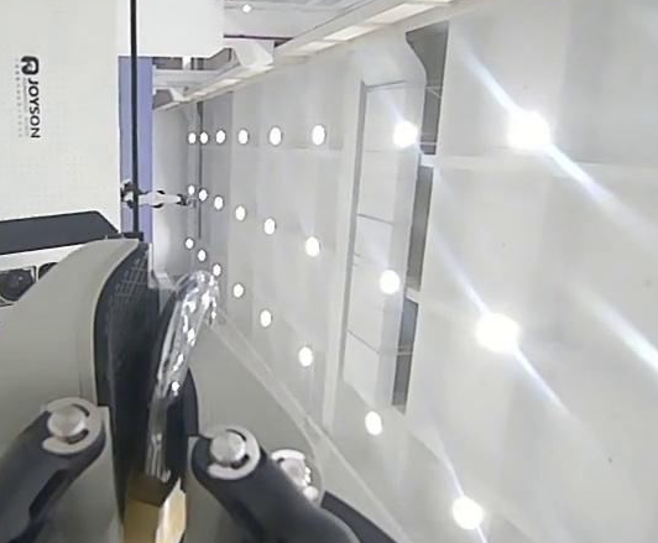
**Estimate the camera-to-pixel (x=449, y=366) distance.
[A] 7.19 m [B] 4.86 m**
[A]

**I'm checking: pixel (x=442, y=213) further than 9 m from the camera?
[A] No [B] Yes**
[A]

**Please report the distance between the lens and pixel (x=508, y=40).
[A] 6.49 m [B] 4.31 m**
[A]

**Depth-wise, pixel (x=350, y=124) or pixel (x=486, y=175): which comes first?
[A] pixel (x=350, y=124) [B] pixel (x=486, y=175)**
[B]

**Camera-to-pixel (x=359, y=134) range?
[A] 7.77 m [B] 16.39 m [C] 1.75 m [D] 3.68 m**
[A]

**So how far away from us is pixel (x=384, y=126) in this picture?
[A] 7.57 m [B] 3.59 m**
[A]

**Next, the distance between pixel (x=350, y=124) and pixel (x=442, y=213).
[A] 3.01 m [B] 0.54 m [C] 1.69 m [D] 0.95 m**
[C]

